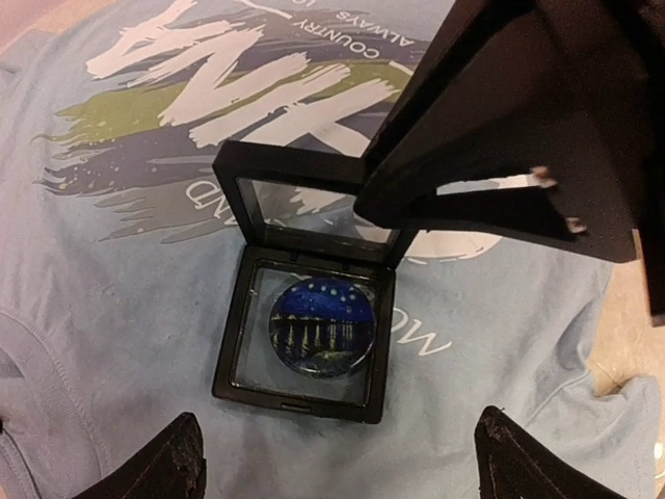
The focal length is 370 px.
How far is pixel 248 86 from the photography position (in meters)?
0.217

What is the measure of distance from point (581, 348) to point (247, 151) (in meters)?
0.182

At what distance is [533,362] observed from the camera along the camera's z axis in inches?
6.20

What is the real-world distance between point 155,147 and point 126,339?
112 millimetres

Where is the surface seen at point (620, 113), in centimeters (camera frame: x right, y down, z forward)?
(4.1, -1.9, 3.8)

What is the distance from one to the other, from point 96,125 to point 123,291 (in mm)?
124

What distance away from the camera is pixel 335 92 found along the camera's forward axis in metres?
0.219

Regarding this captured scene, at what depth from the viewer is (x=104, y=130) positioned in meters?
0.199

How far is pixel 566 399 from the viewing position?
0.146 metres

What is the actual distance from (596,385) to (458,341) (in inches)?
3.59

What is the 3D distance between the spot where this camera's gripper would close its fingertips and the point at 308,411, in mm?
49

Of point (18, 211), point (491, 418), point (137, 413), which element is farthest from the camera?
point (18, 211)

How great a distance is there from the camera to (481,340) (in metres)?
0.162

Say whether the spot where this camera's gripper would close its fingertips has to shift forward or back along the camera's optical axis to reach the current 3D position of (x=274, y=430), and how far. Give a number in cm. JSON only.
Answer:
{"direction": "forward", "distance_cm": 4.6}

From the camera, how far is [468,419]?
0.147m

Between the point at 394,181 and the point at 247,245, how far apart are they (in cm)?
9.0

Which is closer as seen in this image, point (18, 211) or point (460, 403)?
point (460, 403)

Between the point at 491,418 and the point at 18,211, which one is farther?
the point at 18,211

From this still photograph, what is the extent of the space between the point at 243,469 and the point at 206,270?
9.2cm

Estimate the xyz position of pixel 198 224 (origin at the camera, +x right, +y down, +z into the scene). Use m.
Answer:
(-0.068, -0.013, 0.177)

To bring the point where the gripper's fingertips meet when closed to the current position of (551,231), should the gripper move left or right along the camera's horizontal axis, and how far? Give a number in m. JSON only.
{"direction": "right", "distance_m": 0.055}

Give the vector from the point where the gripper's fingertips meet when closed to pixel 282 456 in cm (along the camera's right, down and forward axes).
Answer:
(-2.3, 3.6, 4.2)

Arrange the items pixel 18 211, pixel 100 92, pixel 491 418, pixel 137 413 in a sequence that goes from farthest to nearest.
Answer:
pixel 100 92
pixel 18 211
pixel 137 413
pixel 491 418

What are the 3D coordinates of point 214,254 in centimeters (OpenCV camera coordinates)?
(-5.7, 0.2, 17.1)

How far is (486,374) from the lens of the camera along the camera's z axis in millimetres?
155

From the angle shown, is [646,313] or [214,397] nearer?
[214,397]

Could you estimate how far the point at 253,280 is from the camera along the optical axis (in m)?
0.155
